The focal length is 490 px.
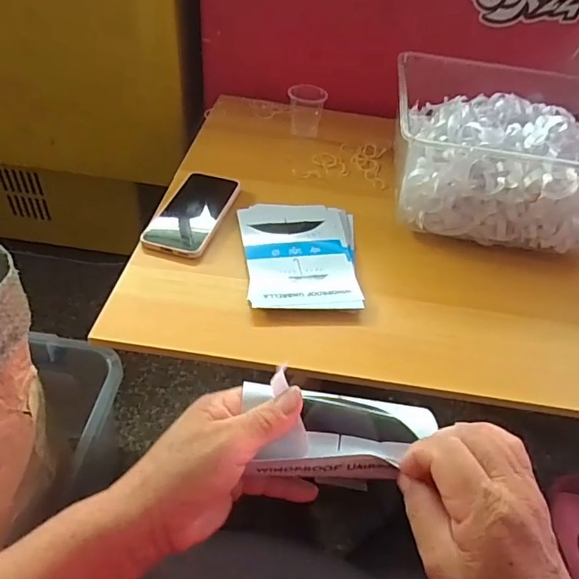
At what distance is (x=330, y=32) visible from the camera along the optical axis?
106.0cm

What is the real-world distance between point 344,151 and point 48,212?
0.918 meters

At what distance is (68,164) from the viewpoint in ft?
3.738

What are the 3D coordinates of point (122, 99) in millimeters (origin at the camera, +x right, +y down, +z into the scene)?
(-352, -401, 1024)

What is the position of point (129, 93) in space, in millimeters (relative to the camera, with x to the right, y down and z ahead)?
(-336, -414, 1025)

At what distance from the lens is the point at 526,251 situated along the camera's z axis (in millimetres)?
650

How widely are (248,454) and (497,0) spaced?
0.817m

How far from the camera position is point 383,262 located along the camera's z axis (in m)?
0.728

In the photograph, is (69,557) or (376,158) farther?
(376,158)

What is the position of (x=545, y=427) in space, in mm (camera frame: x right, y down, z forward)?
(580, 312, 1100)

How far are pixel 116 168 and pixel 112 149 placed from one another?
50 millimetres

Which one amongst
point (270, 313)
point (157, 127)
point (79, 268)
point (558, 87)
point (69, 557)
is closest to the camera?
point (69, 557)

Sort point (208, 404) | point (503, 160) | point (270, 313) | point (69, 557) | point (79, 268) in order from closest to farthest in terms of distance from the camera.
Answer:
point (69, 557) → point (208, 404) → point (270, 313) → point (503, 160) → point (79, 268)

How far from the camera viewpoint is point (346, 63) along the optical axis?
107.9cm

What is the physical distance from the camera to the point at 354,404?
29.7 centimetres

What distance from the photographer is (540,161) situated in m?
0.561

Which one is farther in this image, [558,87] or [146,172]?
[146,172]

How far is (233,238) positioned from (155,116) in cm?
60.6

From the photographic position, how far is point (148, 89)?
3.385ft

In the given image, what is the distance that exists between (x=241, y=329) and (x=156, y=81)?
0.746 metres

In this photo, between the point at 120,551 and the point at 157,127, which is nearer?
the point at 120,551

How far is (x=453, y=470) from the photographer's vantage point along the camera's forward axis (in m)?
0.240

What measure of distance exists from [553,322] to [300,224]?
358mm
